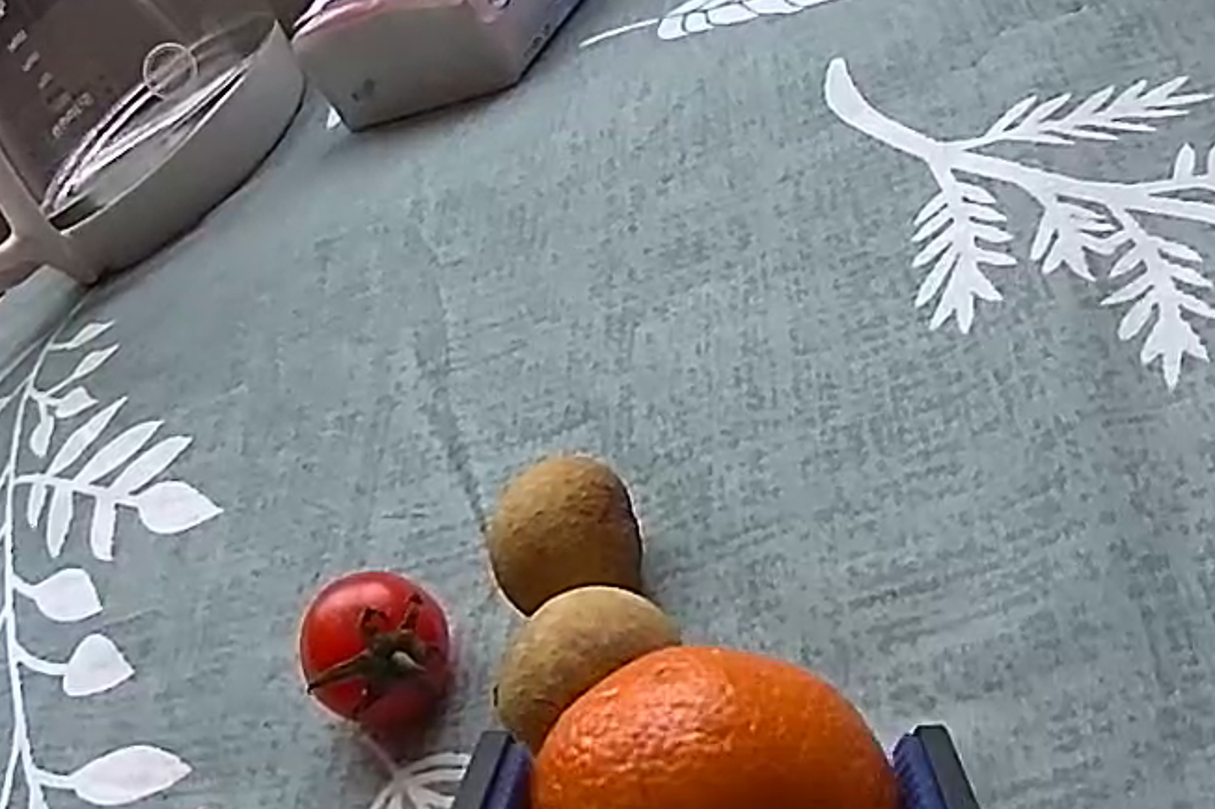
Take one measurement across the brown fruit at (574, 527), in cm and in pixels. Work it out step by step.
True span ≈ 2.4 cm
Opposite edges: (488, 545), (634, 516)
Span in the image = √((634 − 488)² + (545 − 516)²) = 149 px
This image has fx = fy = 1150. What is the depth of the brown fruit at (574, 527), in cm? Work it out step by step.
Distance from the camera = focal length × true span ÷ span in the image = 1150 × 2.4 ÷ 149 = 18.5 cm
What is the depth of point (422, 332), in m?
0.282
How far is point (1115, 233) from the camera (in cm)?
19.7
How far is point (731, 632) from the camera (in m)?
0.179
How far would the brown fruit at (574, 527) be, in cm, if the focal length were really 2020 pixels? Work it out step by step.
Distance from the camera = focal length × true span ÷ span in the image = 2020 × 2.4 ÷ 149 = 32.5 cm
